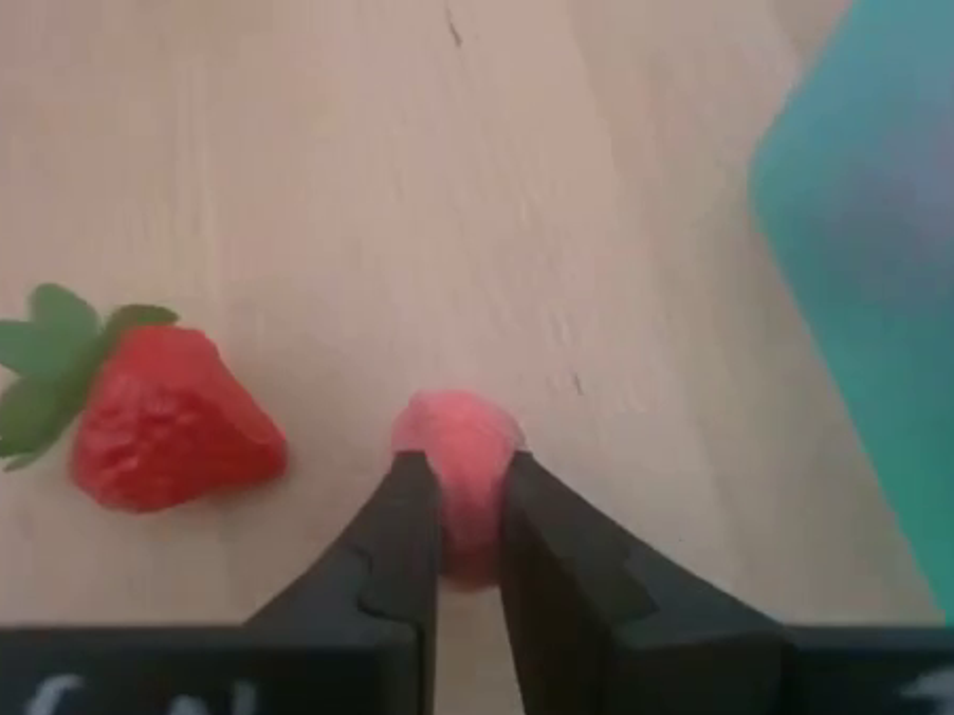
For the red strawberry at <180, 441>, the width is 2.7 cm.
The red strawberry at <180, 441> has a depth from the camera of 10.3 cm.
